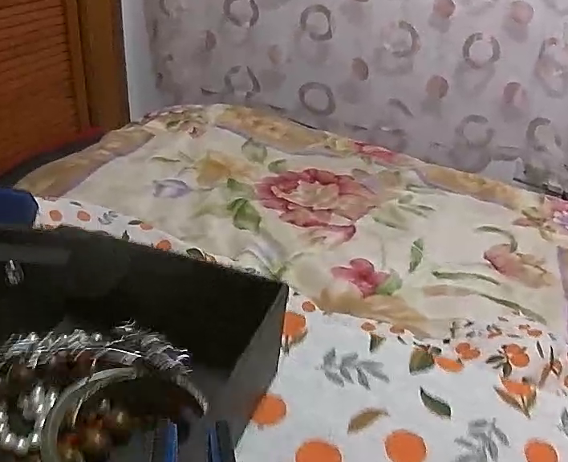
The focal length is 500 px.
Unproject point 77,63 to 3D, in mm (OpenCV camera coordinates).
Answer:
(-522, -464, 1185)

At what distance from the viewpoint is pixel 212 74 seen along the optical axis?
212.3 centimetres

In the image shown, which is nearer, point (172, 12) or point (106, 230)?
point (106, 230)

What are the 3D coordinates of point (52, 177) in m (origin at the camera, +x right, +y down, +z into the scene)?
(-0.480, -0.125, 0.962)

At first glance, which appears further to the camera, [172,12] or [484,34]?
[172,12]

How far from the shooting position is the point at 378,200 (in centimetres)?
108.0

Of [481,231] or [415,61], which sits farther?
[415,61]

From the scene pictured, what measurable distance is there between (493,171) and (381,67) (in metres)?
0.607

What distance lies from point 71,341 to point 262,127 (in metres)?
1.176

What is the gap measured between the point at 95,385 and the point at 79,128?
120.8 cm

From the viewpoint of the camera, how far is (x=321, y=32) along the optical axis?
1896mm

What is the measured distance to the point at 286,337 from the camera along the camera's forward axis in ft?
0.871

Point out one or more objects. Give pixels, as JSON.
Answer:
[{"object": "bangle", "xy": [81, 407]}]

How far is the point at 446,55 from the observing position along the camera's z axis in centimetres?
177.6

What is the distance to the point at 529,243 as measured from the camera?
3.237ft

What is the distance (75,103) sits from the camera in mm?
1217

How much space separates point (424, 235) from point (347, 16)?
47.66 inches

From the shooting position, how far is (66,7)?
1.092 m
